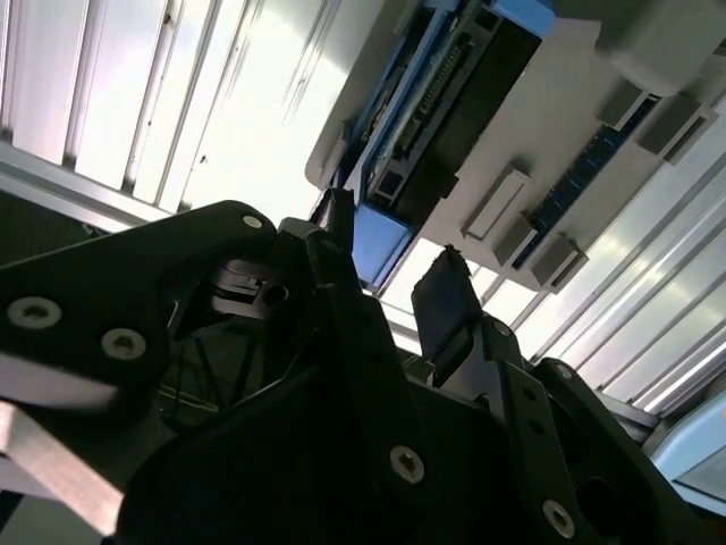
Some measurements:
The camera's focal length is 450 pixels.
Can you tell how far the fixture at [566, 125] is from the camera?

About 28.4cm

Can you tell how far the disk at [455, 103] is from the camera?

About 13.7cm

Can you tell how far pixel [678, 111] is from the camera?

About 26.9cm

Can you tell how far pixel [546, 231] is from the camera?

About 29.7cm

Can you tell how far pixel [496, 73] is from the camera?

About 13.2cm

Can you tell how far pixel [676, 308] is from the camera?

About 37.2cm

